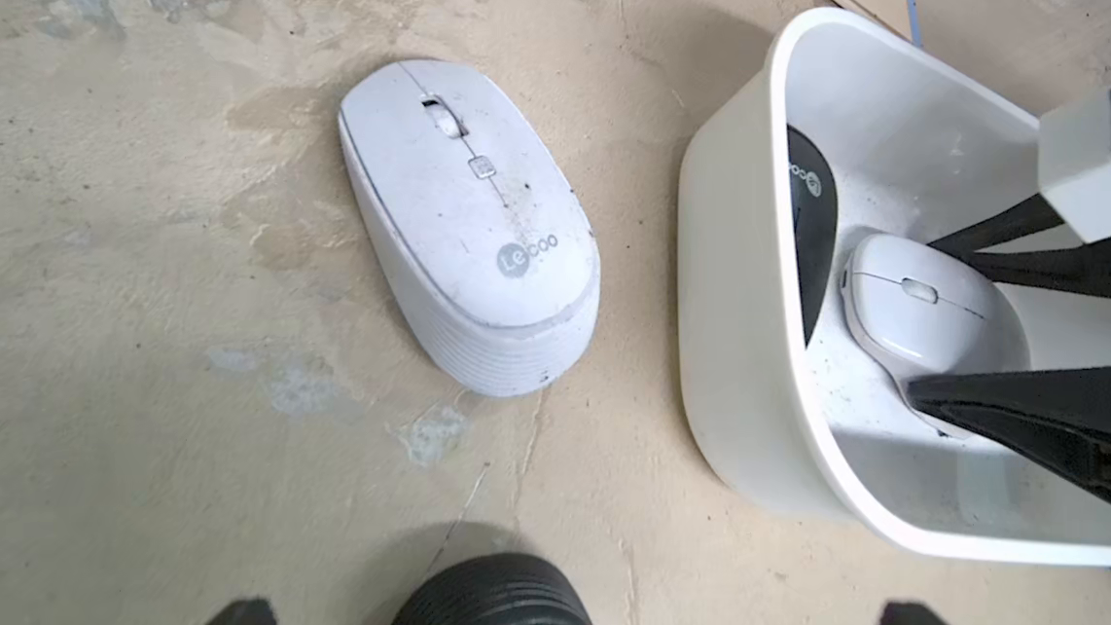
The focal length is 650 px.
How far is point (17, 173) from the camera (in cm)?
15.0
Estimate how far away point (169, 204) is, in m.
0.164
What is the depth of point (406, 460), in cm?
17.5
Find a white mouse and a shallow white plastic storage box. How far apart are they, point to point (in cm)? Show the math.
White mouse: pixel (928, 314), depth ≈ 27.1 cm
Shallow white plastic storage box: pixel (805, 428), depth ≈ 16.3 cm
Difference in the image plane ≈ 9.0 cm
Depth difference = 27.1 − 16.3 = 10.8 cm
Straight-line distance = √(difference in the image plane² + depth difference²) = √(9.0² + 10.8²) = 14.1 cm
